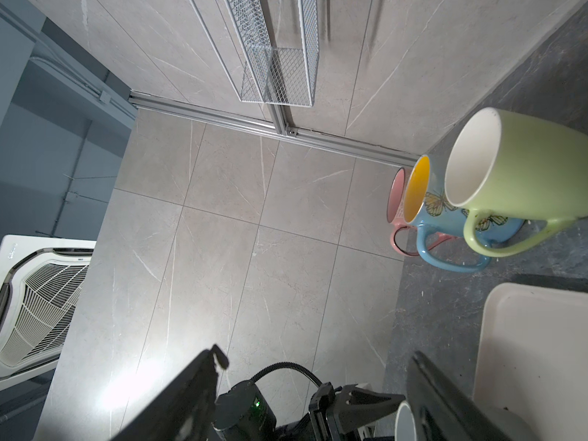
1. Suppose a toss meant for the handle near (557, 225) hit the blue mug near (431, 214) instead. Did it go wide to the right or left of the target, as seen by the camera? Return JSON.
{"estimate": "left"}
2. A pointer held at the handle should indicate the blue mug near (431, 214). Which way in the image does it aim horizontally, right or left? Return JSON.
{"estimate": "left"}
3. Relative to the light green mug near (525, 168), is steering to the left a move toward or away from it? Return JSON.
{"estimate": "away from"}
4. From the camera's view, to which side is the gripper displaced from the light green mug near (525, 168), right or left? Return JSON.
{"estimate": "left"}
